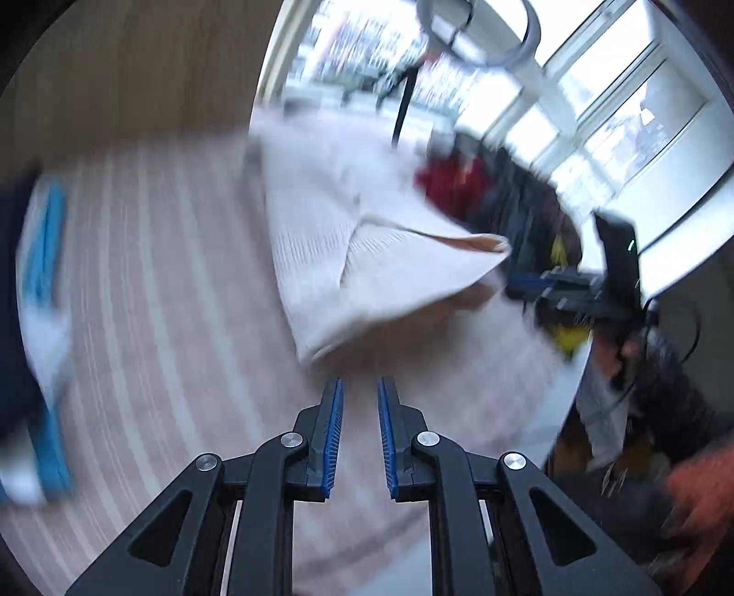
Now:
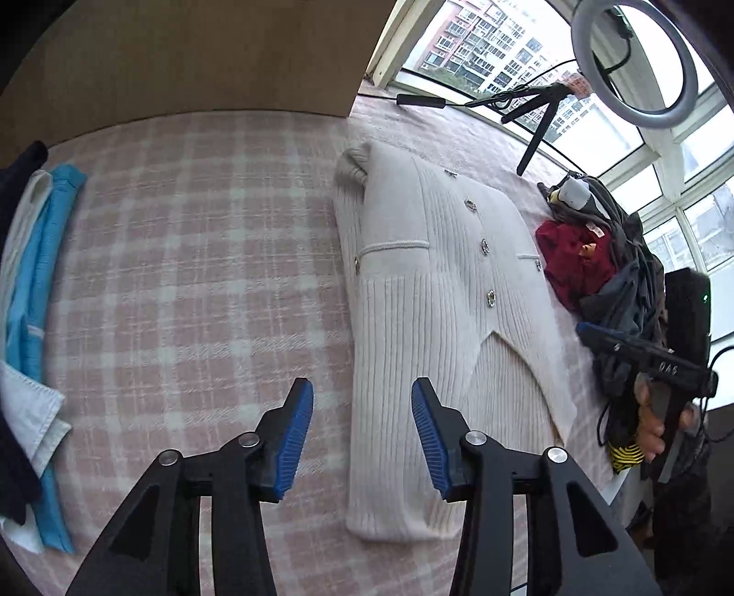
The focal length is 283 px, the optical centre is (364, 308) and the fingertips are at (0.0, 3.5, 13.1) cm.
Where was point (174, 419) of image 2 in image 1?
[181, 412]
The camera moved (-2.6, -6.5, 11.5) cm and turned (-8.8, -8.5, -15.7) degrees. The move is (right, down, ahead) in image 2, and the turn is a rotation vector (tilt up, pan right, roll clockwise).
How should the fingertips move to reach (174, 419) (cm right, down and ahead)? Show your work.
Same point in image 1: (181, 412)
Lens distortion: too large to triangulate
Depth by eye ~ 12.9 cm
Right of the camera ~ -11.2 cm
Down from the camera ~ 6.5 cm
From the fingertips = (right, down, depth) - fingertips = (-11.2, 6.5, 12.9) - (0.0, 3.5, 13.1) = (-11.2, 3.0, -0.2) cm
Would the fingertips close on that exact spot? no
